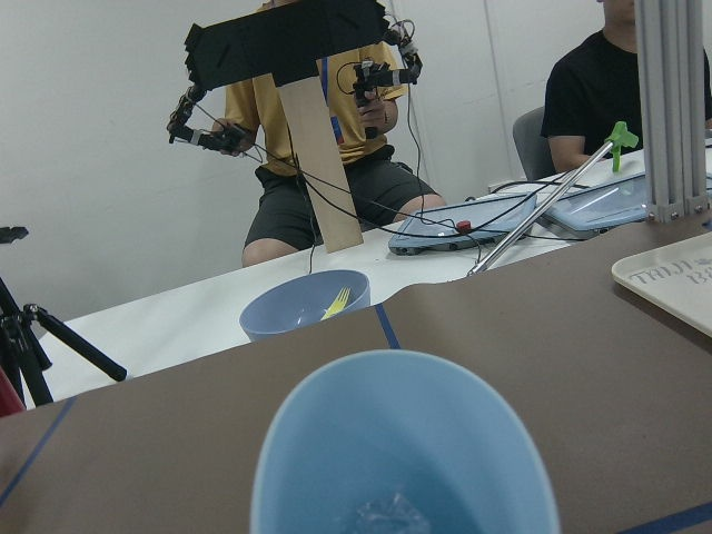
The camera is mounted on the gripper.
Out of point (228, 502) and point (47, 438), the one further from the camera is point (47, 438).
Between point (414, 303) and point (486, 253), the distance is 40 cm.
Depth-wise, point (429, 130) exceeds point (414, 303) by 186 cm.
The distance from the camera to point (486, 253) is 97 cm.
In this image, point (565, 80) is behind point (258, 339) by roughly 80 cm.
